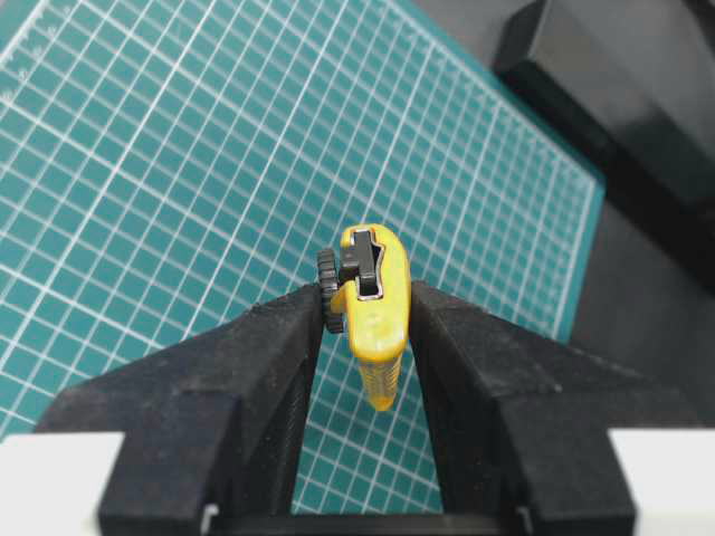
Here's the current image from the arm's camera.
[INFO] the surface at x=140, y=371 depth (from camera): 9.0 cm.
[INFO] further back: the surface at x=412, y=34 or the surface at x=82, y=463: The surface at x=412, y=34.
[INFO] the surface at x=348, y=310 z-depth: 14.0 cm.
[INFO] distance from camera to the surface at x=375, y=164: 32.4 cm.
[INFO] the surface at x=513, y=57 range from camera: 36.4 cm.
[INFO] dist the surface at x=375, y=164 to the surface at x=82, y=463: 26.5 cm.
